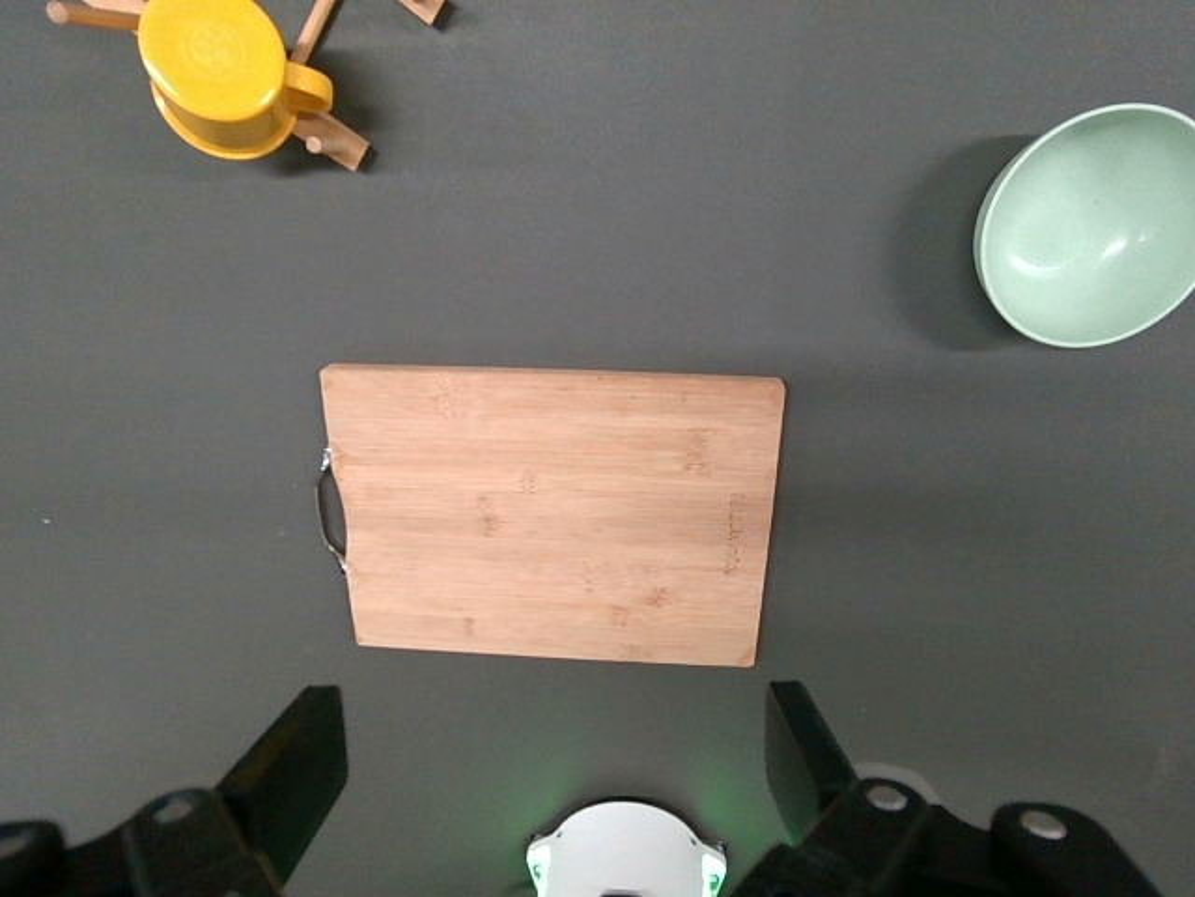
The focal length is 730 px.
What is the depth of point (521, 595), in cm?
57.6
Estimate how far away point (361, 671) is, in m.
0.628
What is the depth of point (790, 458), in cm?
53.1
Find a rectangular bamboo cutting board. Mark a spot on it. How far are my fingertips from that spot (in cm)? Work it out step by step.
Where the fingertips would meet: pixel (557, 730), depth ~ 16.4 cm
Rectangular bamboo cutting board: pixel (551, 514), depth ~ 54.8 cm
Ahead = object depth - fingertip depth = 54.8 - 16.4 = 38.4 cm
Right of the fingertips ~ -2.8 cm
Down from the fingertips ~ -1.8 cm
Distance = sqrt(ahead**2 + right**2 + down**2) = sqrt(38.4**2 + (-2.8)**2 + (-1.8)**2) = 38.5 cm
